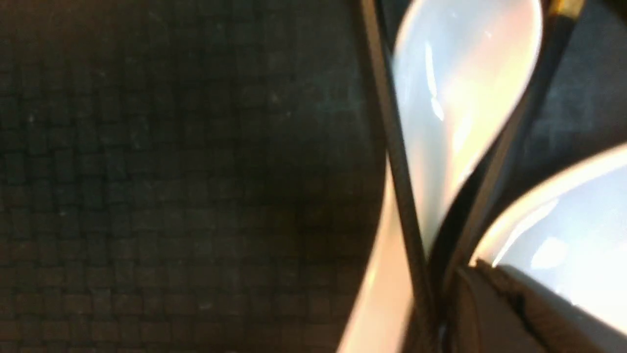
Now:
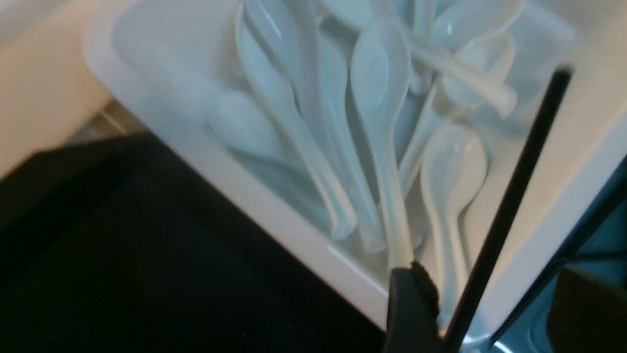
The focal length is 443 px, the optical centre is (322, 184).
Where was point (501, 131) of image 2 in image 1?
out of view
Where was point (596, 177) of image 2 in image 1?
out of view
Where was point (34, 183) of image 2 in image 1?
out of view
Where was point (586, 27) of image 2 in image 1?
out of view
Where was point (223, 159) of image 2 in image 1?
out of view
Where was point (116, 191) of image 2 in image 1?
out of view
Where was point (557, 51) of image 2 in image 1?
out of view
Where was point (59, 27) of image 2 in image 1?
out of view
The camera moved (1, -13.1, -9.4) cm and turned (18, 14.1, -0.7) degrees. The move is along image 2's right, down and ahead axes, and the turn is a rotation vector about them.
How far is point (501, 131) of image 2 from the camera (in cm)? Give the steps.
Same point in image 1: out of view, so can't triangulate
Estimated depth ~ 29.0 cm
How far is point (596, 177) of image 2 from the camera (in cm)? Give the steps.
Same point in image 1: out of view, so can't triangulate
Estimated depth ~ 21.2 cm
